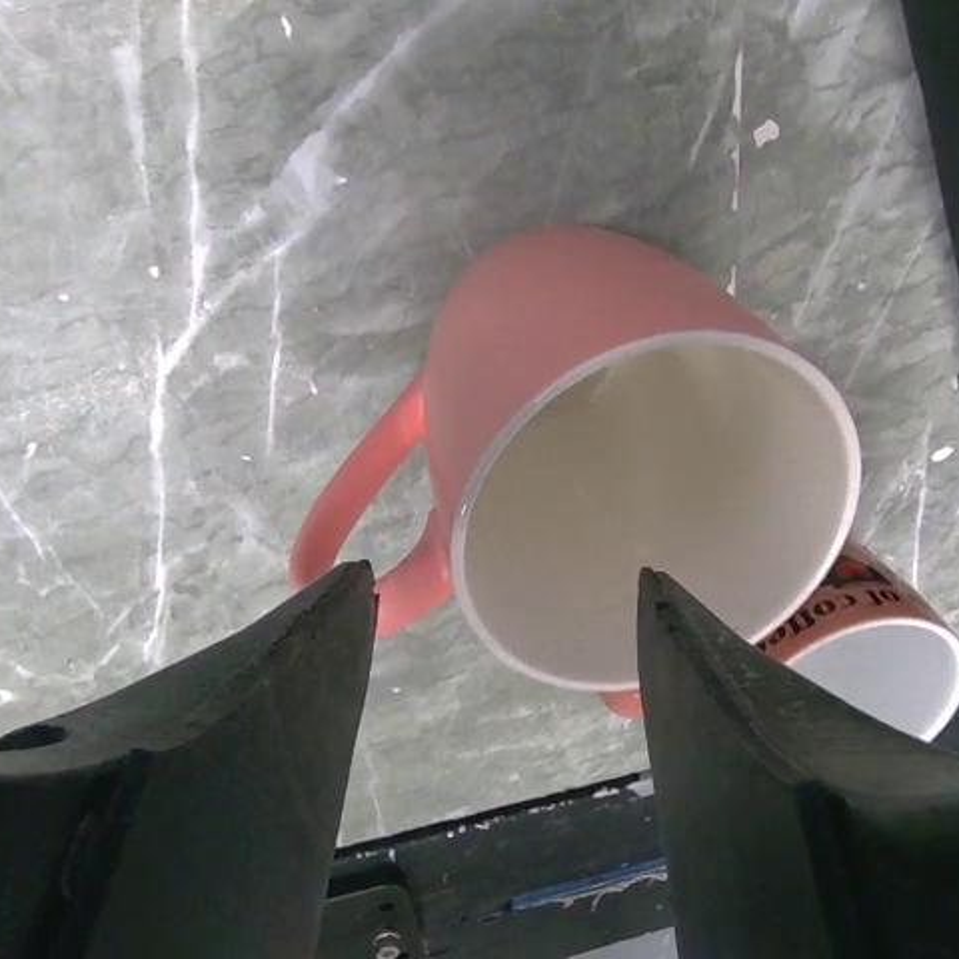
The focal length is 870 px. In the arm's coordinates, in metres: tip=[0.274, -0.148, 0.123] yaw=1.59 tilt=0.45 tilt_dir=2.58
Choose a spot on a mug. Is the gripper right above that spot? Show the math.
Mug: pixel (638, 438)
Where the gripper would land: (481, 526)
Error right in the picture ~ 0.053 m
Error up in the picture ~ -0.013 m (measured in the arm's xy plane; from this camera angle, the point appears above the landing spot)
Picture right, in the arm's axes = (cos(yaw), sin(yaw)) = (cos(1.59), sin(1.59)) = (-0.019, 1.000)
Picture up, in the arm's axes = (-sin(yaw), cos(yaw)) = (-1.000, -0.019)
Move = error right * picture right + error up * picture up = 0.053 * (-0.019, 1.000) + (-0.013) * (-1.000, -0.019) = (0.012, 0.053) m
Target = tip + move = (0.274, -0.148) + (0.012, 0.053) = (0.286, -0.095) m
Distance to move = sqrt(0.012**2 + 0.053**2) = 0.054 m
Lined up (within 0.02 m)? 0.054 >= 0.02, so no
